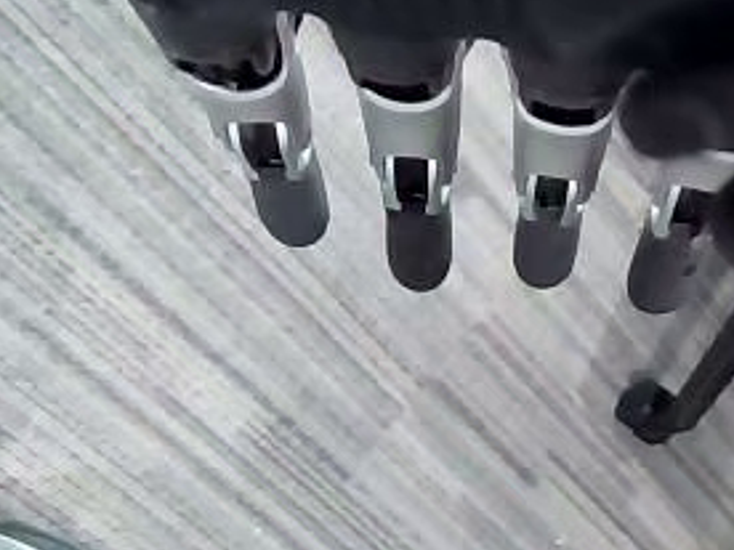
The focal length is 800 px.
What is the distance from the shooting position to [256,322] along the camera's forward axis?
64.7cm

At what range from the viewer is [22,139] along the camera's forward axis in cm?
63.1

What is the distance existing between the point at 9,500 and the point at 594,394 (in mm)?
460

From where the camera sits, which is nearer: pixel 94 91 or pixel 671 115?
pixel 671 115

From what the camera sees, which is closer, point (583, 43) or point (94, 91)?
point (583, 43)

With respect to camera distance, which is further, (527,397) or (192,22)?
(527,397)

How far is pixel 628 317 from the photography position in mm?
760

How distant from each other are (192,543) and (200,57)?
1.777 ft

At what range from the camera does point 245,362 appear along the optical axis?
0.637 m

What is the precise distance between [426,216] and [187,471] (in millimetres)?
476

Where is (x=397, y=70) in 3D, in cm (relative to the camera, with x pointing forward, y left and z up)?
(10.5, -0.4, 2.4)

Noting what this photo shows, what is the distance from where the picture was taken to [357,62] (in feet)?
0.340

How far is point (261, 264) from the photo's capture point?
25.98 inches

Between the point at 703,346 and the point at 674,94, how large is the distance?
2.541 feet

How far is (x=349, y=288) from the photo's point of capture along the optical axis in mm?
678

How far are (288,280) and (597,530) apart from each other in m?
0.347

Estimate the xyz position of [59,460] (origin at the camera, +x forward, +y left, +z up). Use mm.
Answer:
(583, 197, -126)

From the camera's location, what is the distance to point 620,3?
2.59 inches

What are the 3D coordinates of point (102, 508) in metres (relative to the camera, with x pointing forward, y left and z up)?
(0.583, 0.174, -0.160)

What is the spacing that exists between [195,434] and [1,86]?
26.0 cm

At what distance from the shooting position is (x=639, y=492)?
0.715 meters
